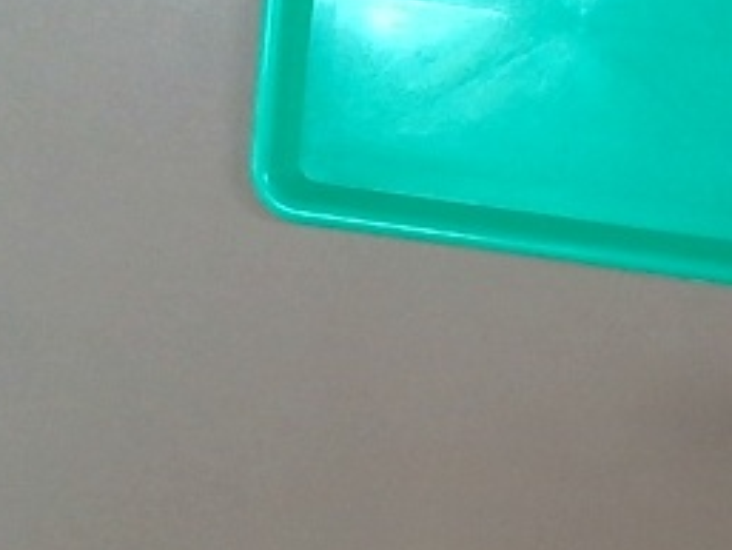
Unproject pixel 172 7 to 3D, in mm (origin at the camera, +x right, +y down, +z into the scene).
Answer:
(-103, -146, 636)

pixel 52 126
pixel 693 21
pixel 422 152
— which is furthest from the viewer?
pixel 52 126

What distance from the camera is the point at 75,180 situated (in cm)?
66.7

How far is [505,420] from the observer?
25.31 inches

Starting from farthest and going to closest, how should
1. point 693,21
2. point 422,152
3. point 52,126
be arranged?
point 52,126
point 422,152
point 693,21

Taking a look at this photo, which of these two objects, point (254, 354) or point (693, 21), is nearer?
point (693, 21)

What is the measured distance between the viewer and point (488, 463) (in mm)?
650

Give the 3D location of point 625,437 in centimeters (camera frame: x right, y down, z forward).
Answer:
(15.1, 9.5, 63.0)

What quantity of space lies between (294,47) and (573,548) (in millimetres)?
331

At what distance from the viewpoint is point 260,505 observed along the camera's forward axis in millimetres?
685

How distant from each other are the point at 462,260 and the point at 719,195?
0.149m

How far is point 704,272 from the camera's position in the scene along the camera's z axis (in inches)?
22.83

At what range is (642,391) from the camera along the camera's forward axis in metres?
0.623

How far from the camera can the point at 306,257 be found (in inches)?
25.52

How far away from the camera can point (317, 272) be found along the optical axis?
648 millimetres

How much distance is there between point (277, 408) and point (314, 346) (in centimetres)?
4.5

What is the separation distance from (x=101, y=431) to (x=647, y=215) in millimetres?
350

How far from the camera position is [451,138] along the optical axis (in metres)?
0.618

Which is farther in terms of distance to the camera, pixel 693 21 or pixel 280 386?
pixel 280 386

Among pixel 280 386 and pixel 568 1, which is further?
pixel 280 386

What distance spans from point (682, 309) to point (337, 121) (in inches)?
8.68

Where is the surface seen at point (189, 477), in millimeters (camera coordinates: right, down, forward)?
(-103, 122, 690)

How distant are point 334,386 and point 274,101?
16.7 cm
